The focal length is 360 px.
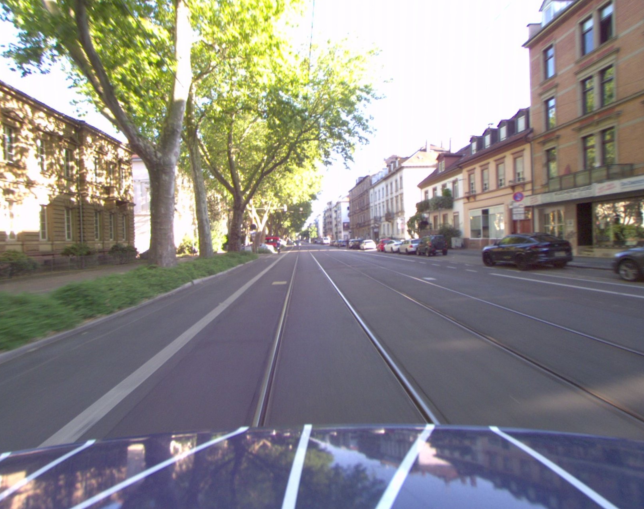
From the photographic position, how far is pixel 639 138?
59.1 ft

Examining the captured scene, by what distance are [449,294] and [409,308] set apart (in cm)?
237

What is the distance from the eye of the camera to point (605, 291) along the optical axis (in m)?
11.0

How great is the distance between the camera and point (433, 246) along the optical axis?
28920mm

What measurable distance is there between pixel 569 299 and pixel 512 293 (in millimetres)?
1390

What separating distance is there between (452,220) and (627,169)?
20309mm

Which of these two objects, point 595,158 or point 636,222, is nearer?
point 636,222

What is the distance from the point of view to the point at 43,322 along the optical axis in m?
6.13

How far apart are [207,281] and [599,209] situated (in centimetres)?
2335

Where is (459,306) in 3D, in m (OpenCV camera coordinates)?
(3.17, 1.19, 8.57)

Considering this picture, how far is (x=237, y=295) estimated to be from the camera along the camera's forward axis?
37.2 feet

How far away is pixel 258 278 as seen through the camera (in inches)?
631

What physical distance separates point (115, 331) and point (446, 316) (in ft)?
22.0

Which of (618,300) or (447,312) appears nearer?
(447,312)

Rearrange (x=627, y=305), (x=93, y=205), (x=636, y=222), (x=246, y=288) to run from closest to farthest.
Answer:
(x=627, y=305)
(x=246, y=288)
(x=636, y=222)
(x=93, y=205)

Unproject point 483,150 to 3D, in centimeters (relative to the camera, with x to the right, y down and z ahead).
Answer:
(1438, -929, 3265)

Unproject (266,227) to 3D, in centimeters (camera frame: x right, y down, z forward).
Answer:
(-923, -443, 5926)

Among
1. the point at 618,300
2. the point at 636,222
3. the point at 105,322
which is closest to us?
the point at 105,322

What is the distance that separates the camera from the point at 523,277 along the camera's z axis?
593 inches

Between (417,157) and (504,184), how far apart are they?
1069 inches

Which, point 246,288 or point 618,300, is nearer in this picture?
point 618,300

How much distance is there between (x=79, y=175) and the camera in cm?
2518

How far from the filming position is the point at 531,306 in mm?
8609
